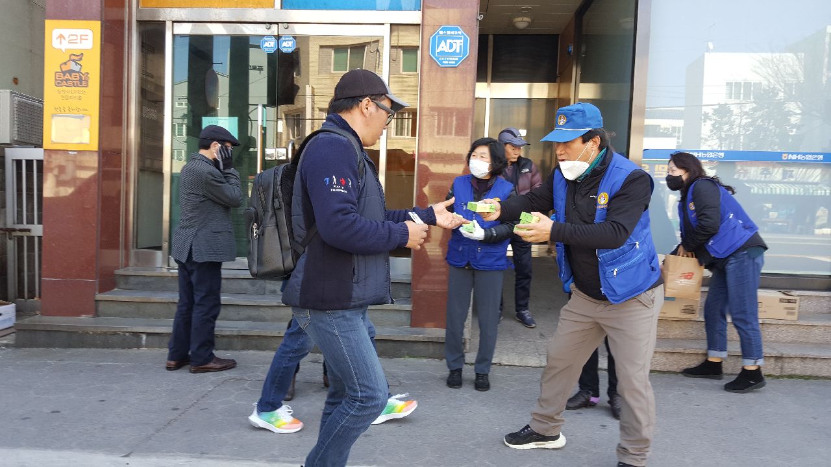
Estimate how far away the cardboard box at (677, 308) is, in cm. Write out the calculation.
Endpoints: (661, 307), (699, 310)
Physical size: about 34.7 cm
Apparent size = sqrt((699 - 661)^2 + (310 - 307)^2) = 38 px
Focal length: about 600 px
Distance = focal length * physical size / apparent size = 600 * 34.7 / 38 = 547.9 cm
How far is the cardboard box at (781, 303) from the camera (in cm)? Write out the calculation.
Endpoints: (758, 305), (799, 305)
Physical size: about 38.3 cm
Apparent size = 799 - 758 = 41 px
Distance = focal length * physical size / apparent size = 600 * 38.3 / 41 = 560.5 cm
